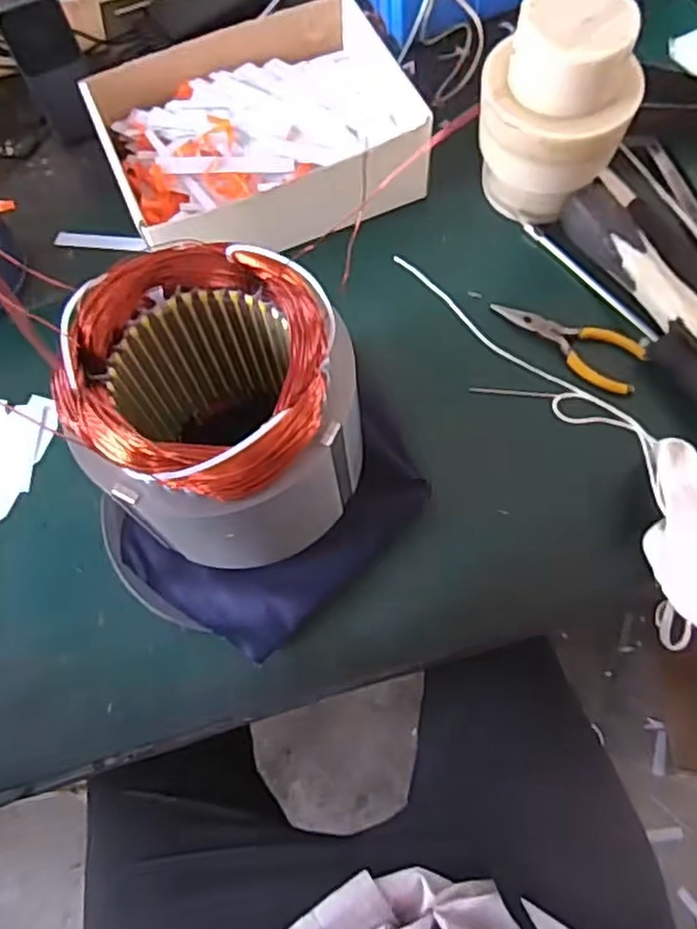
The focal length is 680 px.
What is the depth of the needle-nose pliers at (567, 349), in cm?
52.3
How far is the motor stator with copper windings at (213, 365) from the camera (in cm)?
40.7
